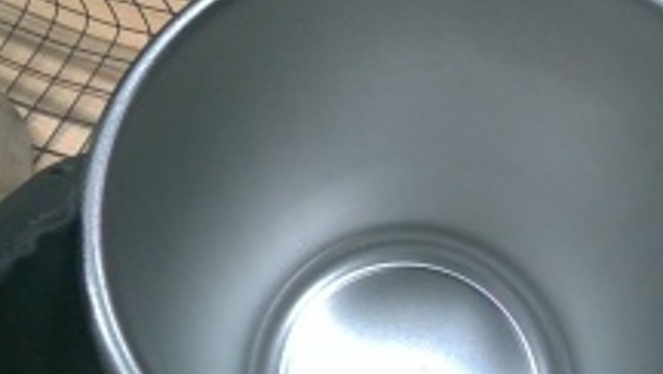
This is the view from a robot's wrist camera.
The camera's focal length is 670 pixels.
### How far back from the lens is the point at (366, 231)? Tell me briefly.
From the viewpoint of this photo, the point at (366, 231) is 125 millimeters away.

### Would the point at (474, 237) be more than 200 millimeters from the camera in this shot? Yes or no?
no

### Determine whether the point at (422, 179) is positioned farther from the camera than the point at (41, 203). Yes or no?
yes

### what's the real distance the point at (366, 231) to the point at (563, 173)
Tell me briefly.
Straight-line distance, the point at (366, 231) to the point at (563, 173): 39 millimeters.

